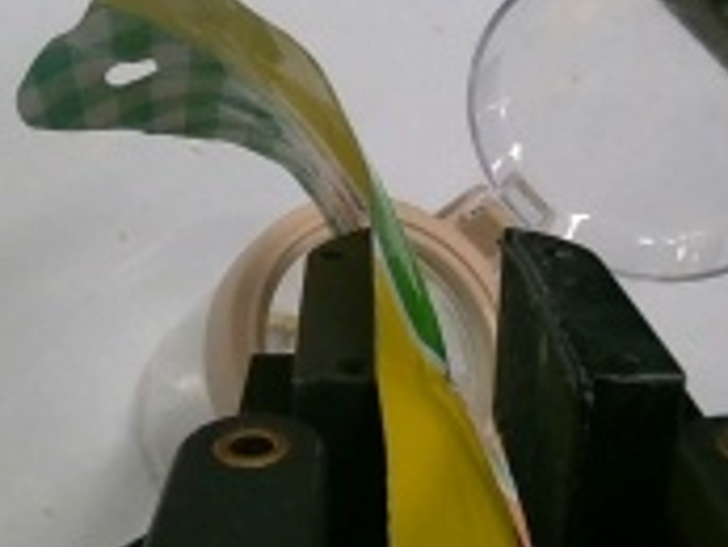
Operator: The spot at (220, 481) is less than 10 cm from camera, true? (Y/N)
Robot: Y
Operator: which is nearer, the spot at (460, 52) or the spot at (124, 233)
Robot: spot at (124, 233)
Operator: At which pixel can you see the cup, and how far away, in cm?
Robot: (654, 103), 20.5 cm
